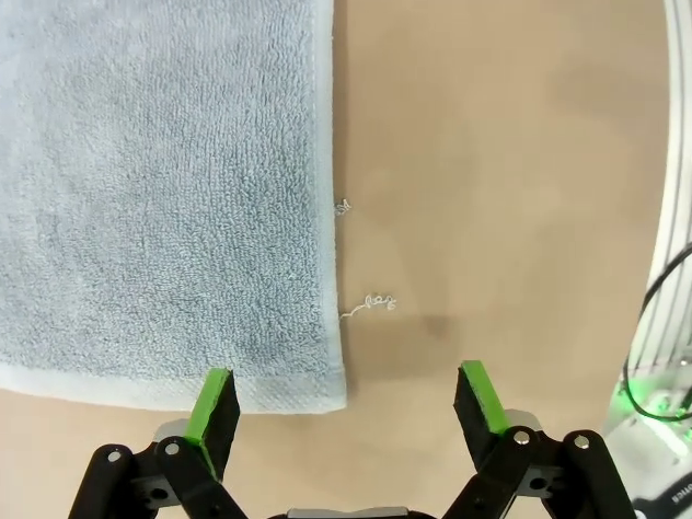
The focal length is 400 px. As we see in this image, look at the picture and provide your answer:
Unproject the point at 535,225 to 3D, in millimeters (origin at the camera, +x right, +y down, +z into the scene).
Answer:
(74, -14, 144)

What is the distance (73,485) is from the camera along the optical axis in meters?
0.193

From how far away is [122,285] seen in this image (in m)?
0.148

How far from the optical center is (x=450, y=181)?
0.454ft

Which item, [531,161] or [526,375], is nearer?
[531,161]

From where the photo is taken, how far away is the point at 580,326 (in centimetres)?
15.9

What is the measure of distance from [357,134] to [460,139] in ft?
0.121

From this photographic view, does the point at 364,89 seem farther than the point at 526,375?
No

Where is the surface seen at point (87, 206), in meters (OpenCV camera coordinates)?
(-0.105, -0.022, 0.137)

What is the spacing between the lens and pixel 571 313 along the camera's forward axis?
15.6 centimetres

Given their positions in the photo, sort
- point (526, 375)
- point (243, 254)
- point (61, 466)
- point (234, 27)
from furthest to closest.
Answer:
point (61, 466)
point (526, 375)
point (243, 254)
point (234, 27)

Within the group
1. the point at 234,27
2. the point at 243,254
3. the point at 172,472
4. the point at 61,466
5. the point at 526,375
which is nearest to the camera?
the point at 172,472

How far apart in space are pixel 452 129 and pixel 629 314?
12.6cm

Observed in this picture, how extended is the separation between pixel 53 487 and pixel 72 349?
0.497 feet

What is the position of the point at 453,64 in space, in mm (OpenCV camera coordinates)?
(38, -69, 125)

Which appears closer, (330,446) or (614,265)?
(614,265)

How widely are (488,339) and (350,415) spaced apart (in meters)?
0.070

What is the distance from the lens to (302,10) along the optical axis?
0.388 ft

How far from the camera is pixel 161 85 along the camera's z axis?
12.5 cm

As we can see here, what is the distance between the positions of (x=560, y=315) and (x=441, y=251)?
0.065 metres

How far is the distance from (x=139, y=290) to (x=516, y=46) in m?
0.176

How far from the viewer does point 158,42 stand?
0.391ft

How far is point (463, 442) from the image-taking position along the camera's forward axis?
0.584 feet
